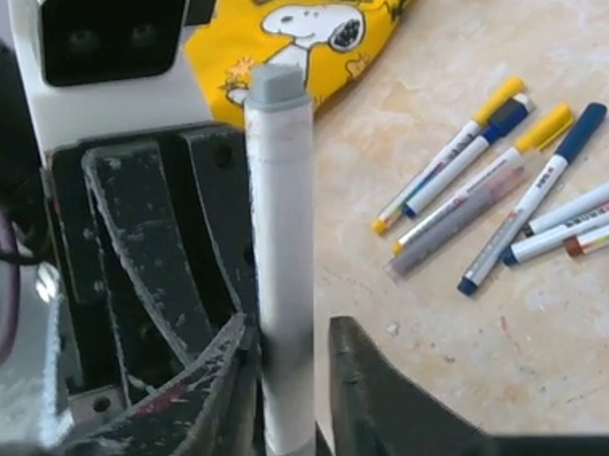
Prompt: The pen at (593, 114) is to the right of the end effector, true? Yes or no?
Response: Yes.

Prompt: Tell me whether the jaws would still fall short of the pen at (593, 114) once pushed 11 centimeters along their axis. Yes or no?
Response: Yes.

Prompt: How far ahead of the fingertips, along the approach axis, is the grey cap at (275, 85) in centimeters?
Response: 1.4

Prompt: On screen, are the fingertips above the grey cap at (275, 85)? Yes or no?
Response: No.

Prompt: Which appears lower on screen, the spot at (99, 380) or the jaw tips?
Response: The spot at (99, 380).

